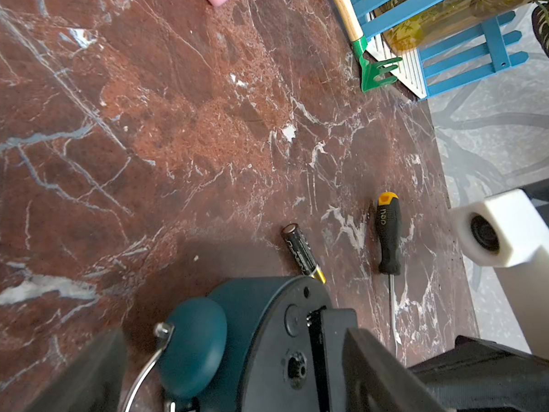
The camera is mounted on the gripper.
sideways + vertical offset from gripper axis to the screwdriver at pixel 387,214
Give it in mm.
right by 174 mm and down by 107 mm
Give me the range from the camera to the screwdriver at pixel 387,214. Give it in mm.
approximately 344 mm
